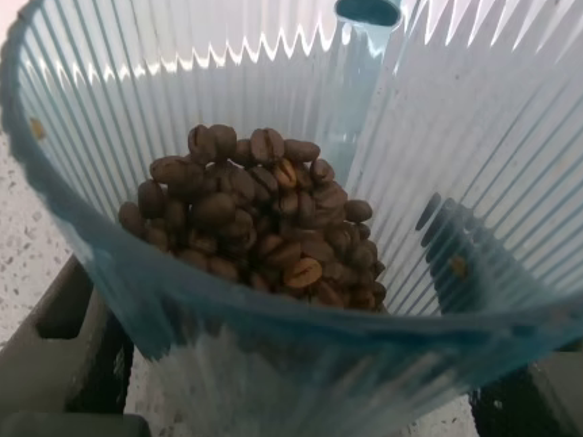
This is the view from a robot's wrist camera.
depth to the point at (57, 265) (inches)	6
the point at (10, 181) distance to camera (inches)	7
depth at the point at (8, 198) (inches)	7
